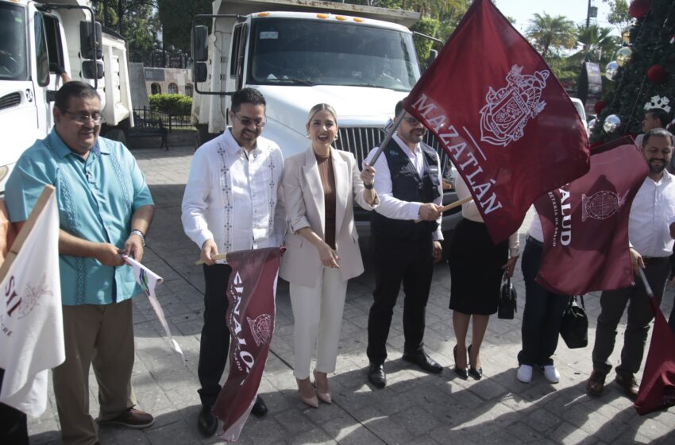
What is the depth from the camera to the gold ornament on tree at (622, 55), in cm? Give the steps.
Opposite edges: (623, 46), (623, 66)
Real size across the line of sight: about 27.0 cm
Size in pixels = 66 - 46 = 20 px
Focal length: about 560 px
Distance from the camera = focal length * real size / size in pixels = 560 * 27.0 / 20 = 756.0 cm
